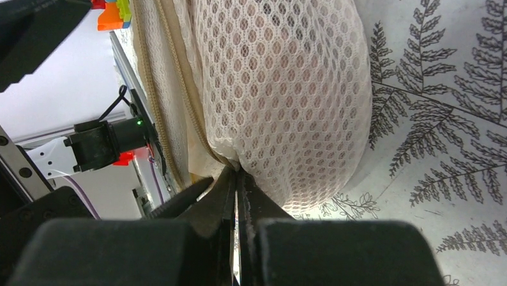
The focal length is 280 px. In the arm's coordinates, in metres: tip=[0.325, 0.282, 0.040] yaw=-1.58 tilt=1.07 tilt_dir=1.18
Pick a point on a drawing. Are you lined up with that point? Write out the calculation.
Drawing: pixel (483, 238)
Where the gripper would land if lowered vertically: (290, 149)
Offset right in the picture ≈ 0.093 m
Offset up in the picture ≈ 0.020 m (as if seen from straight overhead; perspective puts the point's pixel below the landing spot)
Picture right, in the arm's axes = (cos(yaw), sin(yaw)) = (cos(-1.58), sin(-1.58)) = (-0.009, -1.000)
Picture up, in the arm's axes = (-sin(yaw), cos(yaw)) = (1.000, -0.009)
Move = offset right × picture right + offset up × picture up = 0.093 × (-0.009, -1.000) + 0.020 × (1.000, -0.009) = (0.019, -0.093) m
Target = tip + move = (0.325, 0.282) + (0.019, -0.093) = (0.344, 0.189) m
Distance to move = √(0.019² + (-0.093)²) = 0.095 m
Lined up (within 0.02 m)? 0.095 ≥ 0.02, so no
